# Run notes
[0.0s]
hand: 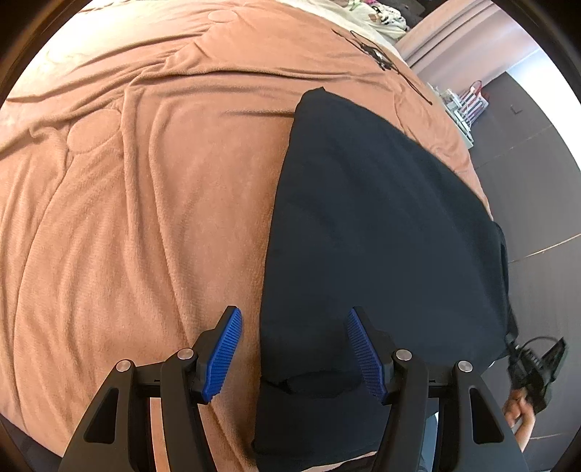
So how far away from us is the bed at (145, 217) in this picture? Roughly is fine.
11cm
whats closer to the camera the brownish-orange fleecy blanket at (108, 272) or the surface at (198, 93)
the brownish-orange fleecy blanket at (108, 272)
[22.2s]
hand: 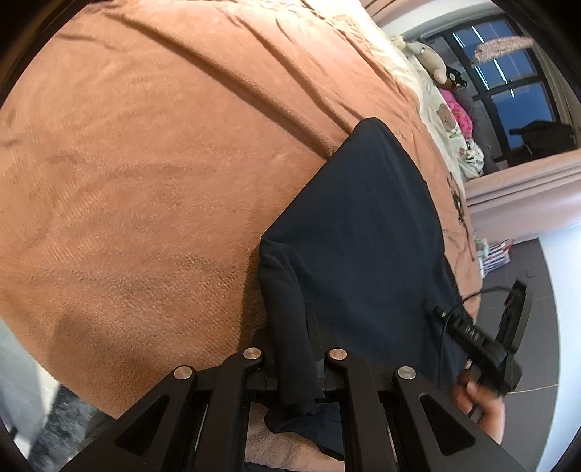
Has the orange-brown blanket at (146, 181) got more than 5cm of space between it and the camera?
yes
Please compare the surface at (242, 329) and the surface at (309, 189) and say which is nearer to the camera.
the surface at (242, 329)
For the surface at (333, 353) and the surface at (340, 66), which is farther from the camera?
the surface at (340, 66)
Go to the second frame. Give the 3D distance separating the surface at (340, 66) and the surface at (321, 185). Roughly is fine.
32cm
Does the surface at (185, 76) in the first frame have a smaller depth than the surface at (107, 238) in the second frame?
no
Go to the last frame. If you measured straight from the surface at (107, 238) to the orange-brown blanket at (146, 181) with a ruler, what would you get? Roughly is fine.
3cm
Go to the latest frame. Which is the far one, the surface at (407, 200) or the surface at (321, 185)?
the surface at (407, 200)
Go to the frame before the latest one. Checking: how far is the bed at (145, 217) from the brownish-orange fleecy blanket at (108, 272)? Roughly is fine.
4cm
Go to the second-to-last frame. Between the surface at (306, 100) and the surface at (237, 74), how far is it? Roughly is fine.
10cm
